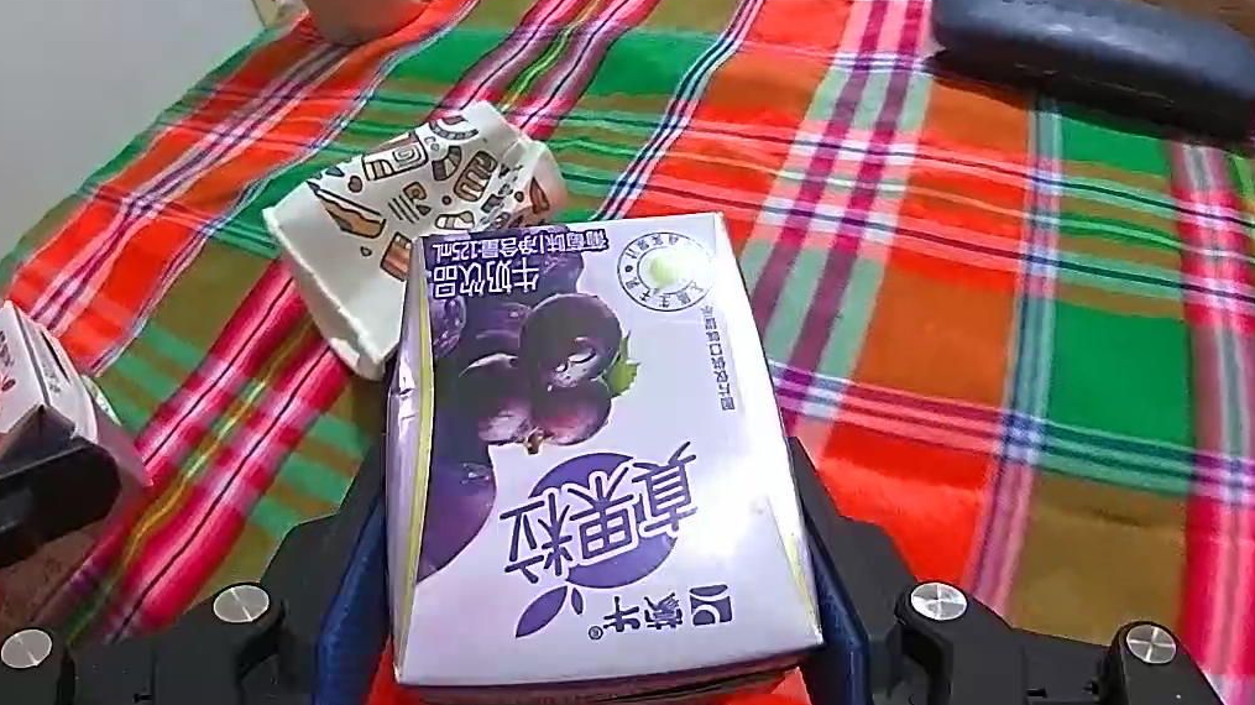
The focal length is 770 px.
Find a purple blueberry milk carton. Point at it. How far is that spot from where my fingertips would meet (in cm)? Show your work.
Where the fingertips would meet: at (582, 481), depth ≈ 12.9 cm
Purple blueberry milk carton: at (584, 450), depth ≈ 9.3 cm
Forward = object depth − fingertip depth = 9.3 − 12.9 = -3.6 cm
Right of the fingertips ≈ 0.0 cm
Down from the fingertips ≈ -1.4 cm
Distance = √(forward² + right² + down²) = √((-3.6)² + 0.0² + (-1.4)²) = 3.9 cm
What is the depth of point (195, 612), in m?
0.071
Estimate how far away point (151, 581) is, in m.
0.178
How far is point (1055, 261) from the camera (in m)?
0.188
